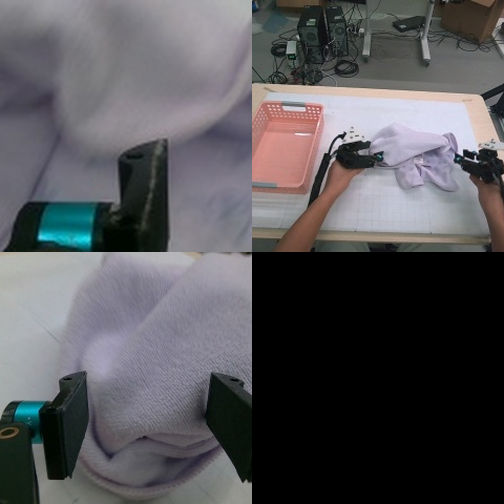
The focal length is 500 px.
Pixel (141,221) or pixel (71,12), which one's closer?
pixel (141,221)
In this picture, how far from the camera is pixel (110,232) in millimetres? Digits only.
73
Which of pixel (184,107) and pixel (69,237) is at the front, depth-wise?
pixel (69,237)
Distance of pixel (69,237) relative to pixel (71,12) in millimetres? Digits only.
82
Find which of pixel (48,160) and pixel (101,239) lies farther from the camera.
pixel (48,160)
What's the spatial distance between pixel (48,160) and pixel (184,107) in millimetres? Digits only.
51
